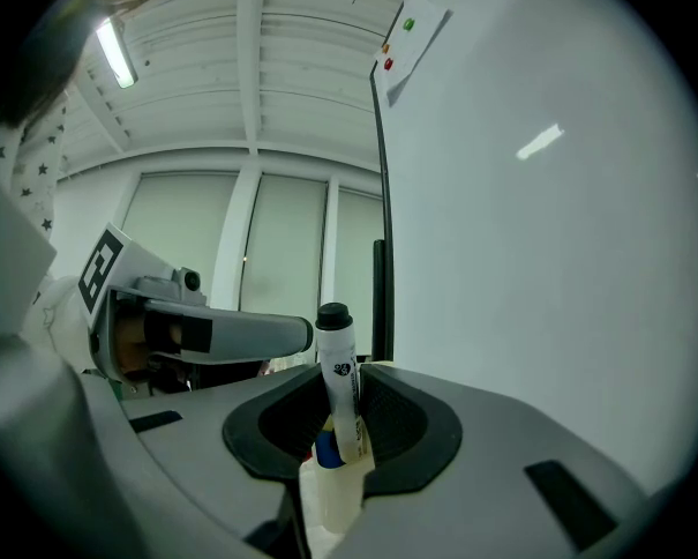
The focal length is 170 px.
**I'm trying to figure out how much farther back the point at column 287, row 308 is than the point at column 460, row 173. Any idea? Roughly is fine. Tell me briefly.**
Roughly 137cm farther from the camera.

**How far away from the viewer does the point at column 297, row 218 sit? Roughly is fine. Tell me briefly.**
Depth: 161cm.

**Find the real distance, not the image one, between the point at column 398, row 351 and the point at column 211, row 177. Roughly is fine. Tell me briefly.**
Looks like 222cm.

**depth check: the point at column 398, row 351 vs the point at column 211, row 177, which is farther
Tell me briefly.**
The point at column 211, row 177, I'd say.

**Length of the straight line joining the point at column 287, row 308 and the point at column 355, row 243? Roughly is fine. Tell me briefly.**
Just about 93cm.

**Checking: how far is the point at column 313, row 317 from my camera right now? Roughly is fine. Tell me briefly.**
I'd estimate 155cm.

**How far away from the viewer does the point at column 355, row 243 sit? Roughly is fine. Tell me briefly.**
Depth: 178cm.

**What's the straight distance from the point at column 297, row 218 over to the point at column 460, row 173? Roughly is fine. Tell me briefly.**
Estimated: 168cm.

